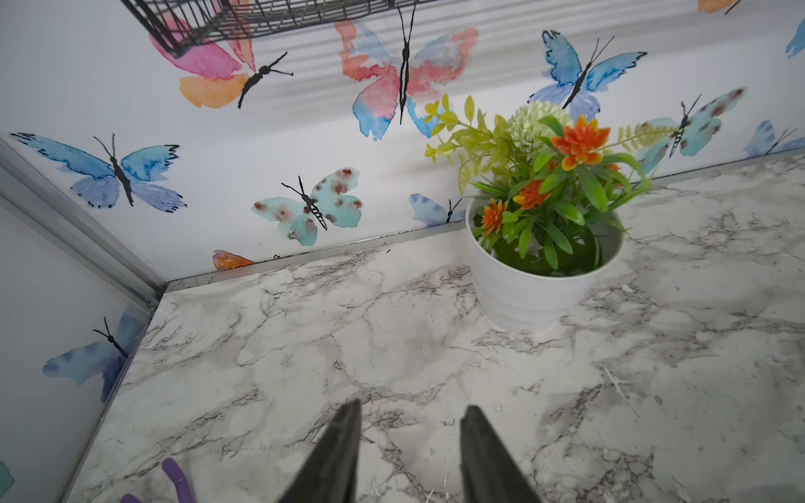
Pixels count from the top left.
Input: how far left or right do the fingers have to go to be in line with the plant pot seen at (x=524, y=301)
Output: right by 9.9 centimetres
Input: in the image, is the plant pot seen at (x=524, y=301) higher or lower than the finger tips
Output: higher
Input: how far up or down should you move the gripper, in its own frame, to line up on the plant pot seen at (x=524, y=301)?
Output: down by 5.1 centimetres
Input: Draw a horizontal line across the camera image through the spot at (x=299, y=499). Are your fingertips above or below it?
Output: above
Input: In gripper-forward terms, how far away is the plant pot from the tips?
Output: 13.4 centimetres
